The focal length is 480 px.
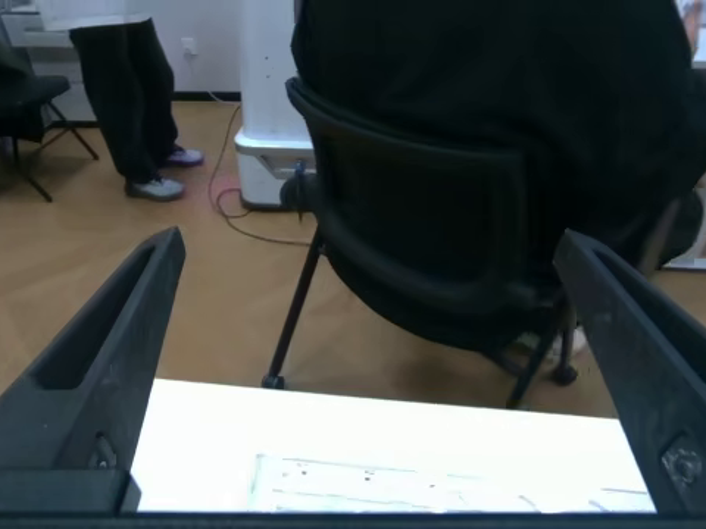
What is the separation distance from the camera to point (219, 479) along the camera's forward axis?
315mm

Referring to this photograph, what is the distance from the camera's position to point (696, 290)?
157.6 centimetres

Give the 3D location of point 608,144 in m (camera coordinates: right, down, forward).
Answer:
(0.281, -0.132, 0.533)

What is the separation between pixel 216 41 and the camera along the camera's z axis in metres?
2.818

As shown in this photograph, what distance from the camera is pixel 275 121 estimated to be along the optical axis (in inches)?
70.46

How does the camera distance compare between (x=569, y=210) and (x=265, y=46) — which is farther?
(x=265, y=46)

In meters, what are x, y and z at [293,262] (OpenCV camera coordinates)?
(-0.213, -0.008, 1.681)

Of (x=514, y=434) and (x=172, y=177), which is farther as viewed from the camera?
(x=172, y=177)

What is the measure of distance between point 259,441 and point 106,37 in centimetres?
172.4

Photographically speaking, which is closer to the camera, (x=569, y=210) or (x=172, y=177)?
(x=569, y=210)

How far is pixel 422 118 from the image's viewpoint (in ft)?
1.852

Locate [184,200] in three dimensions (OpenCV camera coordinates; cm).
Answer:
(-72.4, -27.5, 200.7)

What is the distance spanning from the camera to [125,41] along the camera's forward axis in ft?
5.432

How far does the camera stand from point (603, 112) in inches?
20.10

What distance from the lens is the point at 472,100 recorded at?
52.4cm

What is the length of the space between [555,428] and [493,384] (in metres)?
0.974

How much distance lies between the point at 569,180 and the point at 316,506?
44.5 centimetres

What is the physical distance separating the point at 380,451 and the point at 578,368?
1.166 m

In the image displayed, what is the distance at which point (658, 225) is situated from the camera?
70.8 centimetres

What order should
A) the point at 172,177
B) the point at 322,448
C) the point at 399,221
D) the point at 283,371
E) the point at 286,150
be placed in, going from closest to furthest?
the point at 322,448, the point at 399,221, the point at 283,371, the point at 286,150, the point at 172,177

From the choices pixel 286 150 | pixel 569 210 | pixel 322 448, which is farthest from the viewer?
pixel 286 150

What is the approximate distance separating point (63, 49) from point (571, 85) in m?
2.728

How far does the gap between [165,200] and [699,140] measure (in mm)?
1877
